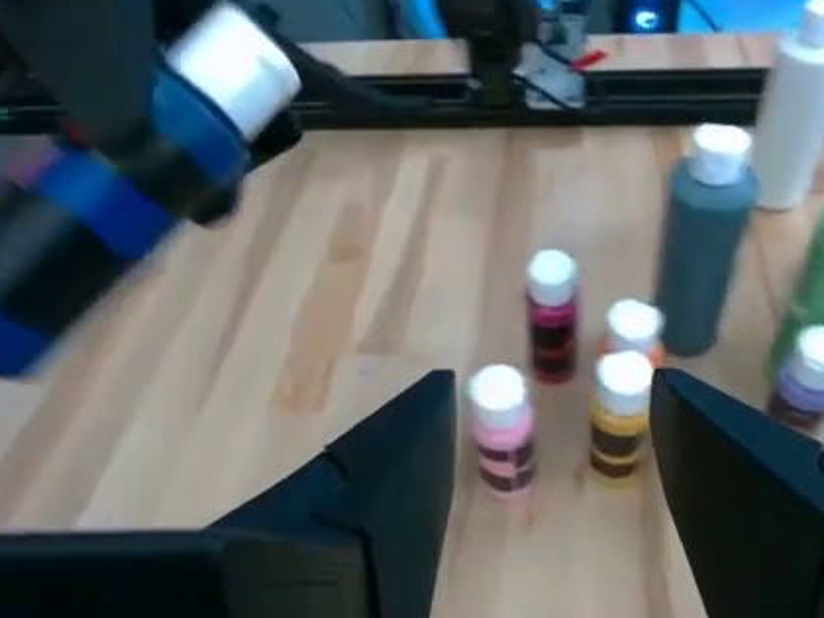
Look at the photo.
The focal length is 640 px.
If I push the white cap at (234, 61) from its right side, will it move away from the centre or toward the centre of the photo? away from the centre
Which side of the white cap at (234, 61) is its far side from the gripper, right or left, as the camera sees it? left
Suppose one were moved onto the camera's line of sight to the other, both keeping their distances. Which of the bottles at (554, 326) or the white cap at (234, 61) would be blocked? the bottles
In a camera coordinate system whose z axis points into the scene, would the bottles at (554, 326) sit at a lower z than the white cap at (234, 61)? no
